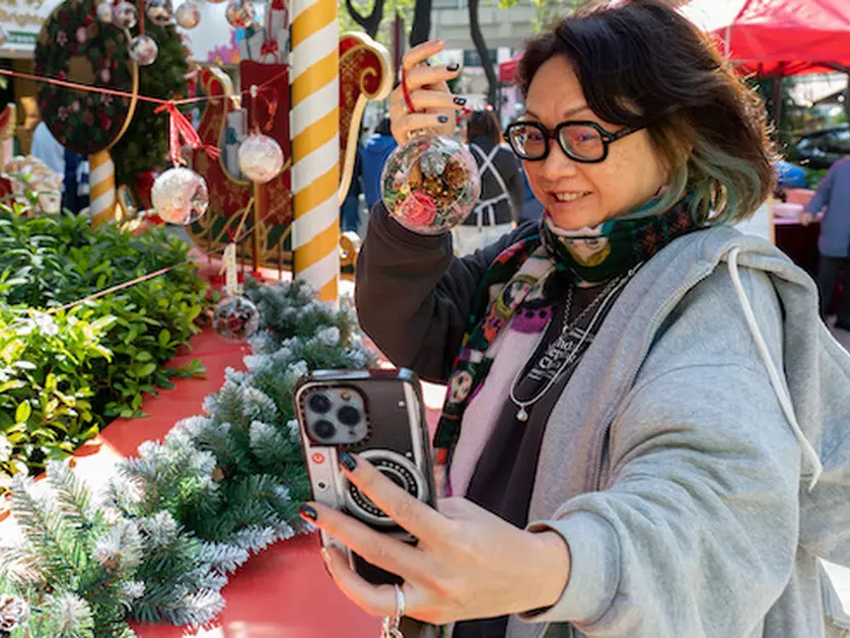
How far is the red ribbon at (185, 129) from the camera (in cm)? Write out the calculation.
Endpoints: (171, 101), (185, 165)
Real size ≈ 21.1 cm
Size in the image = √((185 - 171)² + (165 - 101)²) = 66 px
Focal length ≈ 870 px
Distance from the camera = focal length · real size / size in the image = 870 · 21.1 / 66 = 278.1 cm
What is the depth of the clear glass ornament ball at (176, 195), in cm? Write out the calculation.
Endpoints: (179, 166), (179, 225)
Real size ≈ 19.4 cm
Size in the image = 225 - 166 = 59 px
Distance from the camera = focal length · real size / size in the image = 870 · 19.4 / 59 = 286.1 cm
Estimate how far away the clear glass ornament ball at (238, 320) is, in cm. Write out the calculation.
Endpoints: (212, 317), (260, 317)
Real size ≈ 16.3 cm
Size in the image = 260 - 212 = 48 px
Distance from the camera = focal length · real size / size in the image = 870 · 16.3 / 48 = 295.4 cm
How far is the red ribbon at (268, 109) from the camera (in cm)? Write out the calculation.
Endpoints: (260, 85), (262, 133)
Real size ≈ 21.8 cm
Size in the image = √((262 - 260)² + (133 - 85)²) = 48 px
Distance from the camera = focal length · real size / size in the image = 870 · 21.8 / 48 = 395.1 cm
